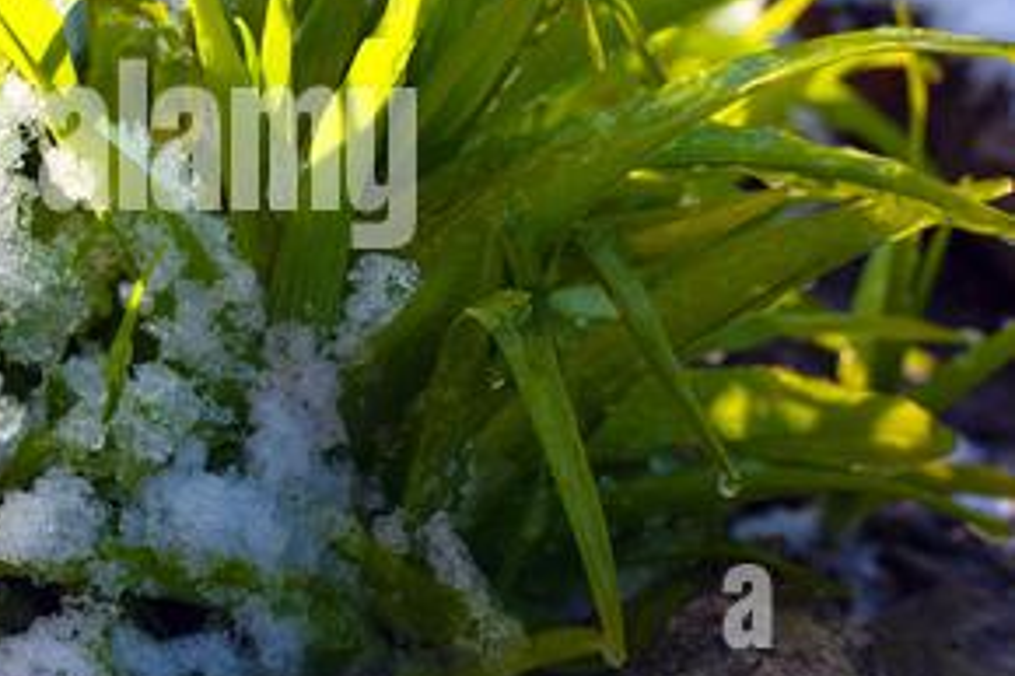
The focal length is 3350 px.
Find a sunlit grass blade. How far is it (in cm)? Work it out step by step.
Position in the image: (561, 450)
Edges: (505, 295), (624, 656)
Size in pixels = √((624 - 505)² + (656 - 295)²) = 380 px
Physical size ≈ 4.8 cm
Distance = focal length · physical size / size in pixels = 3350 · 4.8 / 380 = 42.3 cm
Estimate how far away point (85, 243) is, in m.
0.45
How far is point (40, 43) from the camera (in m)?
0.43
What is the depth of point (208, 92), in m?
0.45
